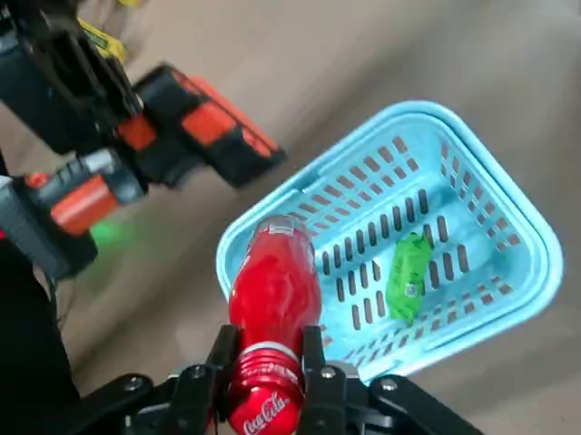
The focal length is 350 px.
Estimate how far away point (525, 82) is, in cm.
46.5
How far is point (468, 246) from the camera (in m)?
0.47
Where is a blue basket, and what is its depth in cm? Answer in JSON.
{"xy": [412, 171], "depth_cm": 48.7}
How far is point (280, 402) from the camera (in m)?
0.11
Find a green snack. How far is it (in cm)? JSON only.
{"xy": [406, 290], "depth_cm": 45.6}
